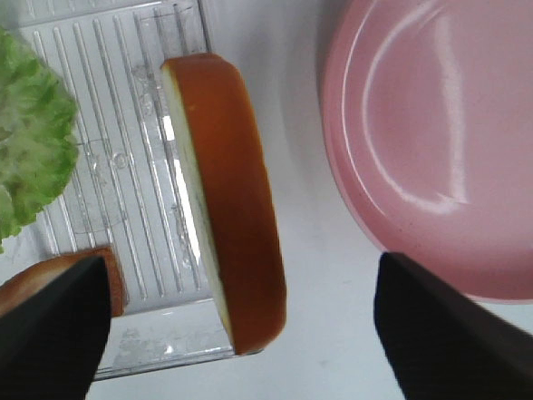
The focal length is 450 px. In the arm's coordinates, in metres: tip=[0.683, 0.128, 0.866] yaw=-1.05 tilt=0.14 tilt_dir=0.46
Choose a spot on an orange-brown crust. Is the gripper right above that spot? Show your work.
Orange-brown crust: pixel (211, 86)
Spot straight below the gripper: (240, 283)
Error right in the image ≈ -0.008 m
Error up in the image ≈ 0.053 m
Image right, in the arm's axes = (cos(yaw), sin(yaw)) = (cos(-1.05), sin(-1.05)) = (0.498, -0.867)
Image up, in the arm's axes = (-sin(yaw), cos(yaw)) = (0.867, 0.498)
Move = error right * image right + error up * image up = -0.008 * (0.498, -0.867) + 0.053 * (0.867, 0.498) = (0.042, 0.033) m
Goal = tip + move = (0.683, 0.128) + (0.042, 0.033) = (0.725, 0.161) m
Distance to move = sqrt(0.042^2 + 0.033^2) = 0.053 m
Lined up (within 0.02 m)? 0.053 >= 0.02, so no
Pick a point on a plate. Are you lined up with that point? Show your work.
Plate: pixel (427, 93)
Spot straight below the gripper: (240, 283)
Error right in the image ≈ 0.103 m
Error up in the image ≈ 0.046 m
Image right, in the arm's axes = (cos(yaw), sin(yaw)) = (cos(-1.05), sin(-1.05)) = (0.498, -0.867)
Image up, in the arm's axes = (-sin(yaw), cos(yaw)) = (0.867, 0.498)
Move = error right * image right + error up * image up = 0.103 * (0.498, -0.867) + 0.046 * (0.867, 0.498) = (0.091, -0.066) m
Goal = tip + move = (0.683, 0.128) + (0.091, -0.066) = (0.774, 0.062) m
Distance to move = sqrt(0.091^2 + (-0.066)^2) = 0.112 m
Lined up (within 0.02 m)? 0.112 >= 0.02, so no
